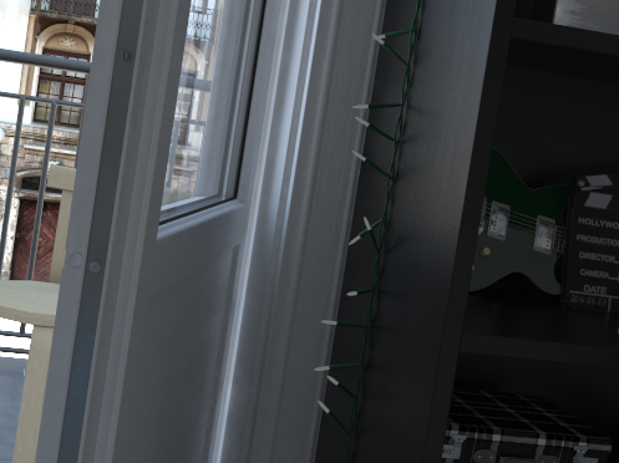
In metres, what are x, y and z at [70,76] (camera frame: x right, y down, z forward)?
(-5.10, -3.30, 23.17)

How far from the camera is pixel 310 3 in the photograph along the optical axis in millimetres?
1377

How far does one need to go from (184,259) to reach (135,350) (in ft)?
0.57

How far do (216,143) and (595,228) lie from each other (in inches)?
18.8

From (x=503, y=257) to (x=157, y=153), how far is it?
57 cm

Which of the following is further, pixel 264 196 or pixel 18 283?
pixel 18 283

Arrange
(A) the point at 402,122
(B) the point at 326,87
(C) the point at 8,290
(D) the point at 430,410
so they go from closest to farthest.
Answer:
1. (D) the point at 430,410
2. (A) the point at 402,122
3. (B) the point at 326,87
4. (C) the point at 8,290

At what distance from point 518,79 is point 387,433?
500 millimetres

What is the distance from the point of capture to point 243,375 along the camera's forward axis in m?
1.48

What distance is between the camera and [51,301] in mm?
2441

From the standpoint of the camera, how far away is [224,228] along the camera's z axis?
4.36 feet

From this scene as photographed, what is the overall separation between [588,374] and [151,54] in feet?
2.69

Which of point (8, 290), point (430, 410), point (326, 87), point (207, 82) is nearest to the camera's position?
point (430, 410)

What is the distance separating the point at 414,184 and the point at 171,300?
0.29 metres

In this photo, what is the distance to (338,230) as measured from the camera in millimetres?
1401

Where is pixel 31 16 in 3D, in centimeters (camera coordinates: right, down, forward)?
(-581, -449, 2264)

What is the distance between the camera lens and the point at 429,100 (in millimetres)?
1168

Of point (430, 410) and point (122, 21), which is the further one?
point (430, 410)

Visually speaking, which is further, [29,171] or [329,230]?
[29,171]

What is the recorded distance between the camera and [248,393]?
1434 mm

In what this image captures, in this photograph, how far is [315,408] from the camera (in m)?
1.42

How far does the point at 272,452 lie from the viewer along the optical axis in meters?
1.42

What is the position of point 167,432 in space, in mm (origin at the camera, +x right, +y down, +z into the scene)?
(-155, 218, 1208)
